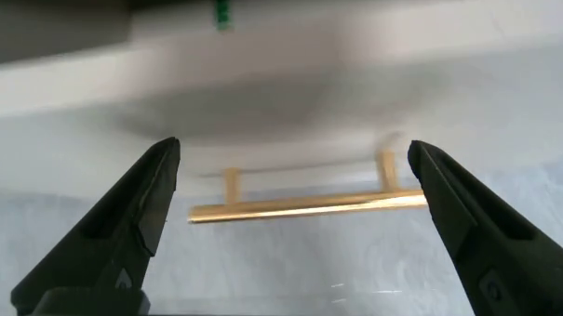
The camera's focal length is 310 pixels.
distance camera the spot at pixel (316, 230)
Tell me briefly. Its depth is about 63.5 cm.
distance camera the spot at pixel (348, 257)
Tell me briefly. Its depth is about 61.9 cm.
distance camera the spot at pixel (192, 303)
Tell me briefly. Its depth is about 64.3 cm.
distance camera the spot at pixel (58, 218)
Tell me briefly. Its depth is about 71.6 cm.
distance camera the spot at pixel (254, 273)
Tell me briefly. Its depth is about 63.9 cm.
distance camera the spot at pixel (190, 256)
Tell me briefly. Its depth is about 66.2 cm.
